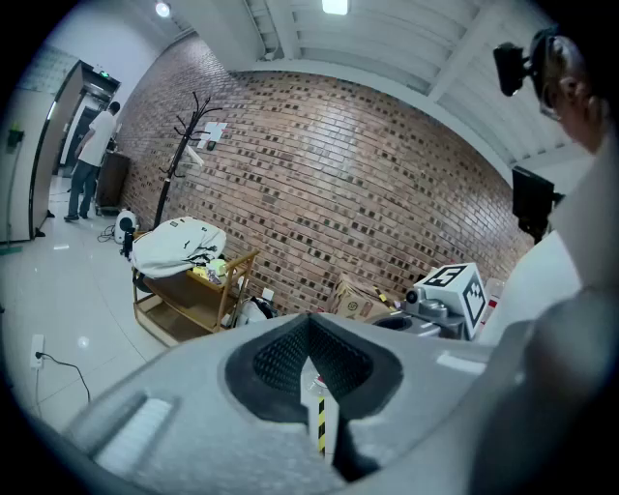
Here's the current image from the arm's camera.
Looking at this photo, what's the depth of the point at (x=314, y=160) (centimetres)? 102.7
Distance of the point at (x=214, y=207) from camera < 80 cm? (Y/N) N
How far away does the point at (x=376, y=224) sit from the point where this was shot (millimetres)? 1027
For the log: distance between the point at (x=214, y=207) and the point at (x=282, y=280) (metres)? 0.892
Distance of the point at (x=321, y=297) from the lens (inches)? 44.1
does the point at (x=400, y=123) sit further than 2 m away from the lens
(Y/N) N
